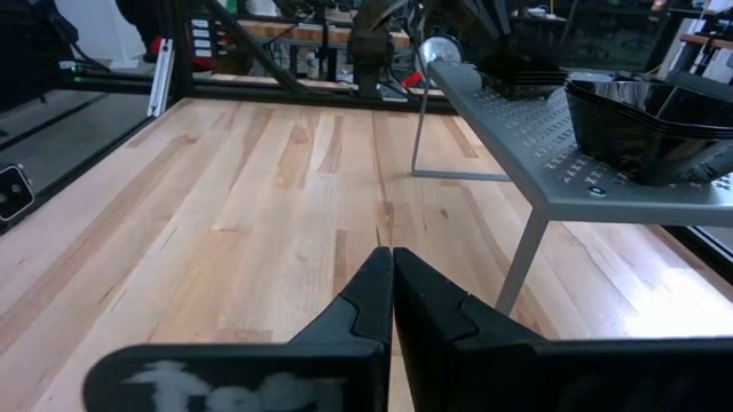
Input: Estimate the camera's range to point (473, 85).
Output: approx. 14.5 inches
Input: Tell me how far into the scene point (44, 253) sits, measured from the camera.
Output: approx. 13.3 inches
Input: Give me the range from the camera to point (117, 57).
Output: approx. 118.5 inches
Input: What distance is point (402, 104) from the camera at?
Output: approx. 29.3 inches
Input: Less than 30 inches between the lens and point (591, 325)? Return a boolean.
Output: true
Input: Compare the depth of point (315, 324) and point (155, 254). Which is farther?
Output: point (155, 254)
